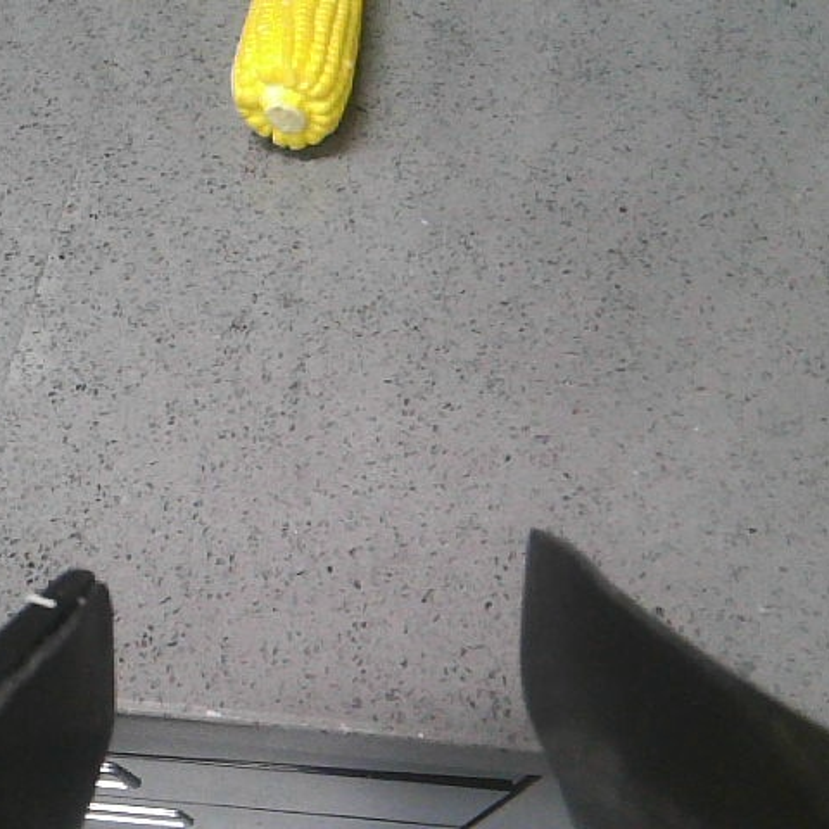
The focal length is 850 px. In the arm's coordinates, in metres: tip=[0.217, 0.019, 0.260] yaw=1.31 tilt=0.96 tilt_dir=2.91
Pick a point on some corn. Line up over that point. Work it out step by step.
Corn: at (294, 68)
Spot straight below the gripper: (352, 813)
Gap right in the image: about -0.012 m
Gap up in the image: about 0.272 m
Image right, in the arm's axes = (cos(yaw), sin(yaw)) = (cos(1.31), sin(1.31)) = (0.258, 0.966)
Image up, in the arm's axes = (-sin(yaw), cos(yaw)) = (-0.966, 0.258)
Move = gap right * image right + gap up * image up = -0.012 * (0.258, 0.966) + 0.272 * (-0.966, 0.258) = (-0.266, 0.059) m
New position = tip + move = (0.217, 0.019) + (-0.266, 0.059) = (-0.049, 0.078) m
Length of the move = sqrt((-0.266)^2 + 0.059^2) = 0.272 m
Already lined up (within 0.02 m)? 0.272 >= 0.02, so no
